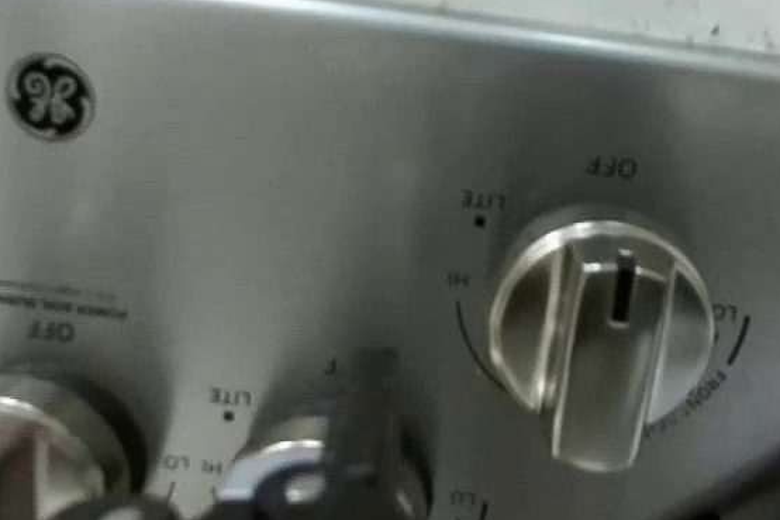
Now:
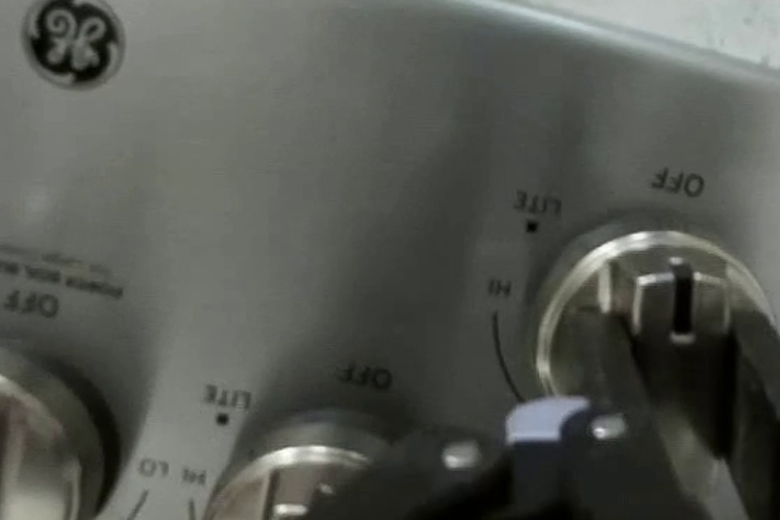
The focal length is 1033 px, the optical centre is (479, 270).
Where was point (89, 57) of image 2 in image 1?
[66, 112]
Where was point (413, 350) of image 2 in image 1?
[389, 341]
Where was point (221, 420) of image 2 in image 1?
[228, 417]
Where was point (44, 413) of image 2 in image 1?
[65, 432]
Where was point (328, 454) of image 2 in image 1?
[312, 445]
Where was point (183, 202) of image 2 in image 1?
[167, 230]
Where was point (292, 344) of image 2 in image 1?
[280, 345]
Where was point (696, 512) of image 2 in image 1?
on the gripper
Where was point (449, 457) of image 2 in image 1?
on the gripper
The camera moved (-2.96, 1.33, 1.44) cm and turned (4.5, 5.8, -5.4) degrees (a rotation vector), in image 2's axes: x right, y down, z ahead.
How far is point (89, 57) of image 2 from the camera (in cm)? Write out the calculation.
Same point in image 1: (66, 112)
Lens distortion: small
Without the rotation = (66, 112) rotated by (-4.5, -5.8, 5.4) degrees = (-42, 144)
Disparity in x = -42 - 89 = -131 px
Pixels from centre = -42 - 479 = -521 px
Depth = (focal length · move right - pixels from centre · move ahead) / disparity = (1033 · (-2.96) - (-521) · 1.44) / (-131) = (-3057.68 - (-750.24)) / (-131) = -2307.44 / (-131) = 17.6 cm
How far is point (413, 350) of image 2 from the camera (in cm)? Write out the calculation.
Same point in image 1: (389, 341)
Lens distortion: small
Without the rotation = (389, 341) rotated by (-4.5, -5.8, 5.4) degrees = (271, 411)
Disparity in x = 271 - 413 = -142 px
Pixels from centre = 271 - 479 = -208 px
Depth = (focal length · move right - pixels from centre · move ahead) / disparity = (1033 · (-2.96) - (-208) · 1.44) / (-142) = (-3057.68 - (-299.52)) / (-142) = -2758.16 / (-142) = 19.4 cm
